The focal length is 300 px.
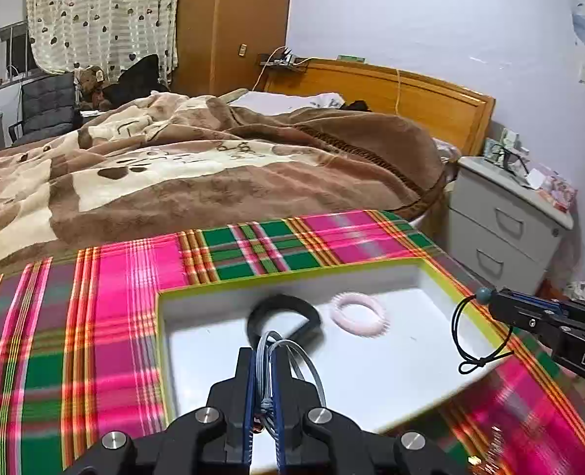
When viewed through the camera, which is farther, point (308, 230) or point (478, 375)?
point (308, 230)

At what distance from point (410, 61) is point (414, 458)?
5.276ft

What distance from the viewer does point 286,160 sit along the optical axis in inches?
33.50

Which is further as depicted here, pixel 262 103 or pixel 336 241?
pixel 262 103

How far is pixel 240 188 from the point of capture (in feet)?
2.119

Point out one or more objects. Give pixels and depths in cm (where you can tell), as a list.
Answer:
- brown blanket (170, 170): 66.6 cm
- black band (284, 314)
- shallow yellow-rimmed white tray (415, 327): 26.8 cm
- pink coil hair tie (359, 312)
- teal bead (483, 295): 17.9 cm
- blue-grey cord bracelet (303, 366)

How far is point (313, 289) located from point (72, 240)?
0.418m

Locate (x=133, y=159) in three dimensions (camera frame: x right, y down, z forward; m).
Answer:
(-0.432, -0.231, 0.733)

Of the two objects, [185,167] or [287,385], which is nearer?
[287,385]

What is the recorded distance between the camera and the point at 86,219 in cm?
45.9

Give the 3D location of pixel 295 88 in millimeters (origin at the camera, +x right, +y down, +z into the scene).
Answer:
(39, -964, 1768)

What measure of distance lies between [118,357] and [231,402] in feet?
0.556

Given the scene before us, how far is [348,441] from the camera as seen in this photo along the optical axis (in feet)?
0.204

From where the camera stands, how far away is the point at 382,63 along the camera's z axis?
135.5 cm

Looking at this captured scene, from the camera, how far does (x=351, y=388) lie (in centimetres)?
20.2

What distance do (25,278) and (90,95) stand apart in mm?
2208

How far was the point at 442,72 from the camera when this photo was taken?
113.0 cm

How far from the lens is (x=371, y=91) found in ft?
4.517
